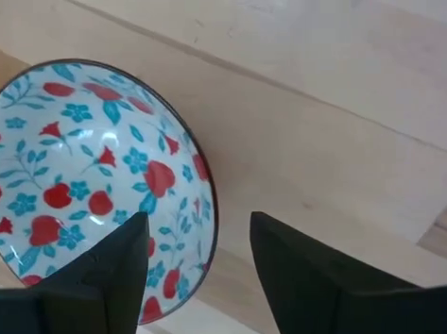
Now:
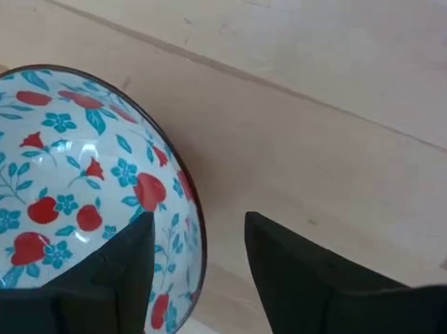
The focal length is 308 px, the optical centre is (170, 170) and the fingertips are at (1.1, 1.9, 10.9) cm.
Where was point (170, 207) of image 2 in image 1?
[179, 192]
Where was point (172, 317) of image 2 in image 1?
[184, 287]
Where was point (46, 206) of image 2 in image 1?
[60, 191]
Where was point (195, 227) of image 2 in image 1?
[207, 204]
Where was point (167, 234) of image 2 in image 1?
[175, 217]
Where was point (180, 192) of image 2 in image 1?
[190, 178]
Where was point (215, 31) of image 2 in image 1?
[224, 33]
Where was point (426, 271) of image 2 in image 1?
[403, 249]
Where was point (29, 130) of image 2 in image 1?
[49, 120]
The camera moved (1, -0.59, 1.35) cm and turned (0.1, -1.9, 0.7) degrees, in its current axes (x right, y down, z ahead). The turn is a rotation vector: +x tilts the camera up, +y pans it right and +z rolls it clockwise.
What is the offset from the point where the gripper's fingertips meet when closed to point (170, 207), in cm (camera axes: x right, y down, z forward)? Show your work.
Match in image 1: (179, 192)
Lens distortion: small
With the camera's turn undone = (179, 192) rotated by (-0.1, 1.9, -0.7) degrees = (190, 192)
Disparity in x = 190 − 170 = 20 px
Pixels from centre = 190 − 170 = 20 px
Depth = (focal length × move right − pixels from centre × move ahead) / disparity = (308 × 1 − 20 × 1.35) / 20 = (308 − 27) / 20 = 281 / 20 = 14.1 cm
Right of the camera = (x − centre x) × depth / focal length = (170 − 170) × 14.1 / 308 = 0.0 cm
Down from the camera = (y − centre y) × depth / focal length = (207 − 170) × 14.1 / 308 = 1.7 cm
From the fingertips = (right, down, depth) − fingertips = (0.0, 1.7, 14.1) − (1.1, 1.9, 10.9) = (-1.1, -0.2, 3.2) cm
Between the fingers? no
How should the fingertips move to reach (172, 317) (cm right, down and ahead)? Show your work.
Match in image 1: (184, 287)
Lens distortion: small
With the camera's turn undone = (184, 287) rotated by (-0.1, 1.9, -0.7) degrees = (196, 288)
Disparity in y = 288 − 317 = -29 px
Pixels from centre = 288 − 170 = 118 px
Depth = (focal length × move down − pixels from centre × move ahead) / disparity = (308 × (-0.59) − 118 × 1.35) / (-29) = (-181.72 − 159.3) / (-29) = -341.02 / (-29) = 11.8 cm
Right of the camera = (x − centre x) × depth / focal length = (172 − 170) × 11.8 / 308 = 0.1 cm
Down from the camera = (y − centre y) × depth / focal length = (317 − 170) × 11.8 / 308 = 5.6 cm
From the fingertips = (right, down, depth) − fingertips = (0.1, 5.6, 11.8) − (1.1, 1.9, 10.9) = (-1.0, 3.7, 0.9) cm
Between the fingers? no
